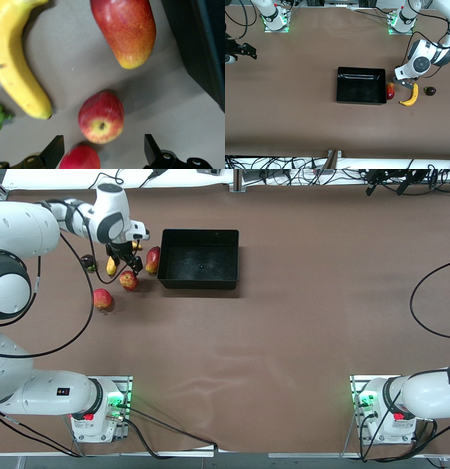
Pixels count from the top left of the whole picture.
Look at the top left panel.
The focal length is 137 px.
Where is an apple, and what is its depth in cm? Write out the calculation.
Position in the image: (101, 117)
Edge pixels: (80, 129), (123, 107)
Size in the image = √((123 - 80)² + (129 - 107)²) = 48 px
Physical size ≈ 6.9 cm
Depth = focal length × physical size / size in the image = 137 × 6.9 / 48 = 19.7 cm
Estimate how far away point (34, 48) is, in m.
0.207
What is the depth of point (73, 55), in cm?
21.0
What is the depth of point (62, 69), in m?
0.219
